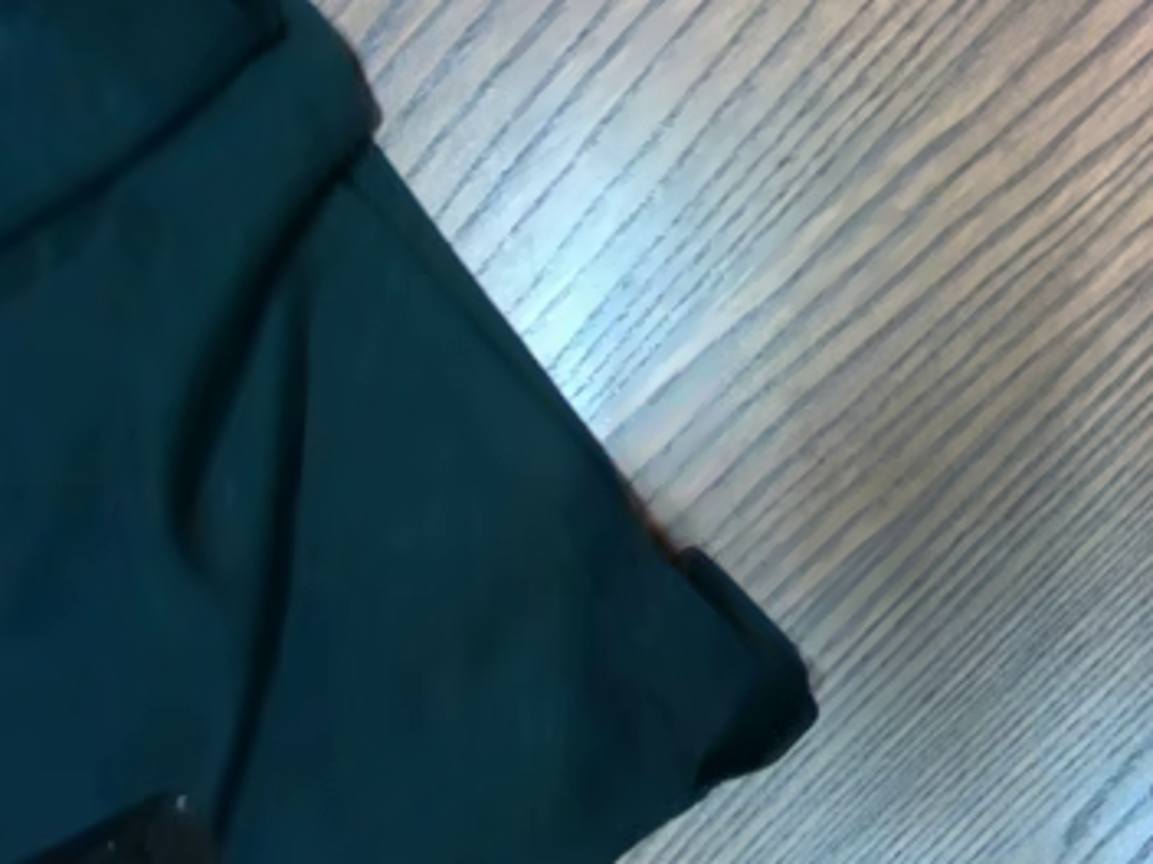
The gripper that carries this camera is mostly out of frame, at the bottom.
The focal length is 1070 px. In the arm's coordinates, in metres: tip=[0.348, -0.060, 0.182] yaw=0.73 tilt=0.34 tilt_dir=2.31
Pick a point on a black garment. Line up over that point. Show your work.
Black garment: pixel (155, 522)
Spot straight below the gripper: (716, 531)
Gap right in the picture ≈ -0.154 m
Gap up in the picture ≈ 0.001 m
Picture right, in the arm's axes = (cos(yaw), sin(yaw)) = (cos(0.73), sin(0.73)) = (0.745, 0.667)
Picture up, in the arm's axes = (-sin(yaw), cos(yaw)) = (-0.667, 0.745)
Move = gap right * picture right + gap up * picture up = -0.154 * (0.745, 0.667) + 0.001 * (-0.667, 0.745) = (-0.115, -0.102) m
Target = tip + move = (0.348, -0.060) + (-0.115, -0.102) = (0.233, -0.162) m
Length of the move = sqrt((-0.115)^2 + (-0.102)^2) = 0.154 m
Lined up before the move (within 0.02 m)? 0.154 >= 0.02, so no
